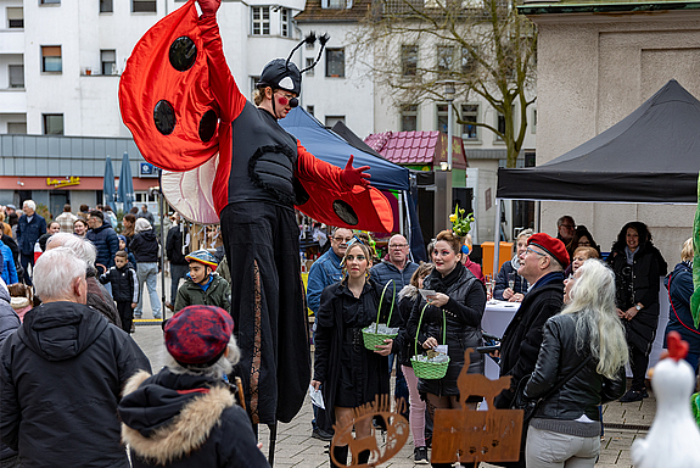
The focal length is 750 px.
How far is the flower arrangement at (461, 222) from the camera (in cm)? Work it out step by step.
Edges: (471, 211), (457, 236)
True span ≈ 27.6 cm
Apparent span = √((471 - 457)² + (236 - 211)²) = 29 px
Depth = focal length × true span / apparent span = 750 × 27.6 / 29 = 713.8 cm
